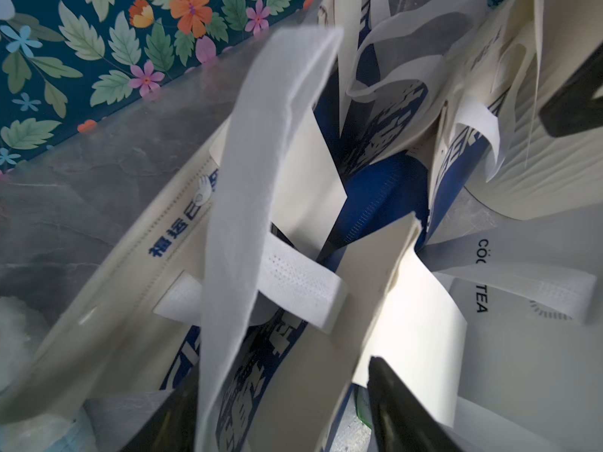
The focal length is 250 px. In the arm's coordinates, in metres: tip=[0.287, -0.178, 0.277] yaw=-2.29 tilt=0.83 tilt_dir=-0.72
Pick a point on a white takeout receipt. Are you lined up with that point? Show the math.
White takeout receipt: at (416, 321)
Spot straight below the gripper: (295, 341)
Gap right in the picture ≈ 0.069 m
Gap up in the picture ≈ 0.018 m
Picture right, in the arm's axes = (cos(yaw), sin(yaw)) = (cos(-2.29), sin(-2.29)) = (-0.659, -0.752)
Picture up, in the arm's axes = (-sin(yaw), cos(yaw)) = (0.752, -0.659)
Move = gap right * picture right + gap up * picture up = 0.069 * (-0.659, -0.752) + 0.018 * (0.752, -0.659) = (-0.032, -0.064) m
New position = tip + move = (0.287, -0.178) + (-0.032, -0.064) = (0.255, -0.242) m
Distance to move = sqrt((-0.032)^2 + (-0.064)^2) = 0.072 m
Lined up (within 0.02 m)? 0.072 >= 0.02, so no
